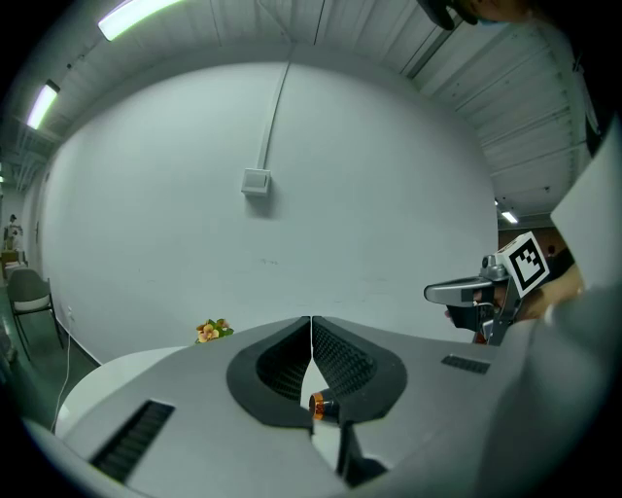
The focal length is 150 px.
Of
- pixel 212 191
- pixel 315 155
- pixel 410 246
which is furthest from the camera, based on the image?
pixel 410 246

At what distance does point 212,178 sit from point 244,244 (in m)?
0.28

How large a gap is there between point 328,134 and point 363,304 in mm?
727

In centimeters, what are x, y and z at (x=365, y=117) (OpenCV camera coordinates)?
(27.4, -65.4, 56.6)

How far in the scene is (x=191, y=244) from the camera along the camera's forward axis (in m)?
0.45

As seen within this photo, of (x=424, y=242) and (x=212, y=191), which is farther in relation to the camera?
(x=424, y=242)

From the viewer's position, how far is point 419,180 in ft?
2.01

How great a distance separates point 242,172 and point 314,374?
762 millimetres

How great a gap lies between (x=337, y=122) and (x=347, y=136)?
0.09 m

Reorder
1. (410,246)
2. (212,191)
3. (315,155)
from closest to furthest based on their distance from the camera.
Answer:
(212,191), (315,155), (410,246)

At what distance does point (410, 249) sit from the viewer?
0.59 meters

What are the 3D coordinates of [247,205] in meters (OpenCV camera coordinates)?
(-0.224, -0.147, 0.480)

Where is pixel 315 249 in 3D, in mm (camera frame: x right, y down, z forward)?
(15, 7, 523)

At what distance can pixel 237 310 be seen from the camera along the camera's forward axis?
0.47 metres

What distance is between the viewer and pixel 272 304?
496 mm

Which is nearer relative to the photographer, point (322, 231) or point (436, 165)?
point (322, 231)

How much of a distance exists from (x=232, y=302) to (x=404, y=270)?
0.71 metres

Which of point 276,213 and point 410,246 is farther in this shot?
point 410,246

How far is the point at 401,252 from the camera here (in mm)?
585

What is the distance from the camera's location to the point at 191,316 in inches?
17.41

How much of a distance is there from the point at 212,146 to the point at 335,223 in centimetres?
58.2

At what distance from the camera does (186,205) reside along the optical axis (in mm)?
439

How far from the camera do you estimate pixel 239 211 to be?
0.48 m
